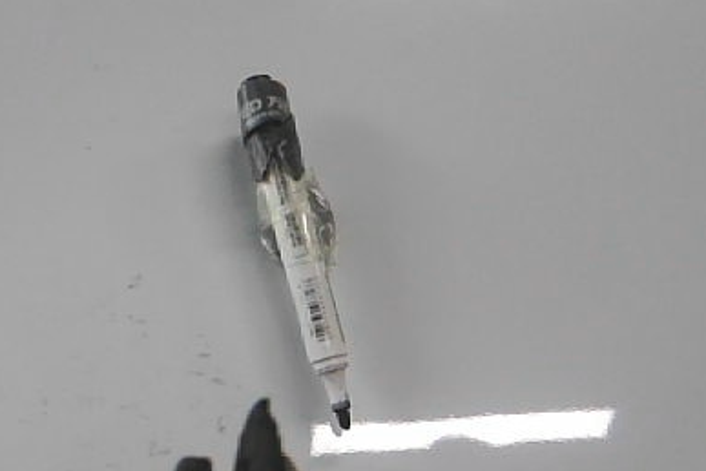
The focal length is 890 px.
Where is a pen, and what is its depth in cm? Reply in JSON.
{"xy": [296, 219], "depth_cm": 33.4}
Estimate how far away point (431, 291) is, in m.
0.351
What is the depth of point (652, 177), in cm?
35.8
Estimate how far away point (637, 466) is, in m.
0.336
